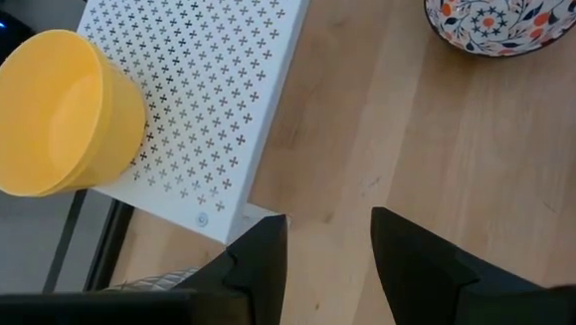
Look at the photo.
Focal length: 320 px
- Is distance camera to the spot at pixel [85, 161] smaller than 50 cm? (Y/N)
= Y
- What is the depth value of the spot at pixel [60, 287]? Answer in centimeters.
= 157
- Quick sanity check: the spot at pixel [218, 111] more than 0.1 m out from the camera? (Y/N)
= Y
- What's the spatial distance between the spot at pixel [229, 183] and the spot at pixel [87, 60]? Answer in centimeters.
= 15
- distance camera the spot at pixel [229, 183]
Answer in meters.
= 0.22
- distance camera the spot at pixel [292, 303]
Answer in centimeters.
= 33
